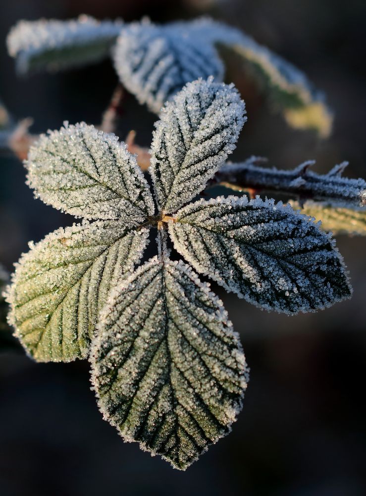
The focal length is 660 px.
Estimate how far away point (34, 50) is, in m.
0.242
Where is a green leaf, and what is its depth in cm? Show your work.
Pixel: (168, 363)
Edge pixels: (151, 259), (184, 467)
Apparent span = sqrt((184 - 151)^2 + (467 - 259)^2) = 211 px
True span ≈ 4.9 cm
Distance from the camera = focal length * true span / apparent span = 660 * 4.9 / 211 = 15.3 cm
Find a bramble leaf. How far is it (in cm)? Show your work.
Pixel: (200, 57)
Edge pixels: (118, 43), (323, 97)
Apparent span = sqrt((323 - 118)^2 + (97 - 43)^2) = 212 px
True span ≈ 7.6 cm
Distance from the camera = focal length * true span / apparent span = 660 * 7.6 / 212 = 23.7 cm
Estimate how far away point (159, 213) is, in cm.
16.3
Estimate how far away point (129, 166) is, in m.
0.159
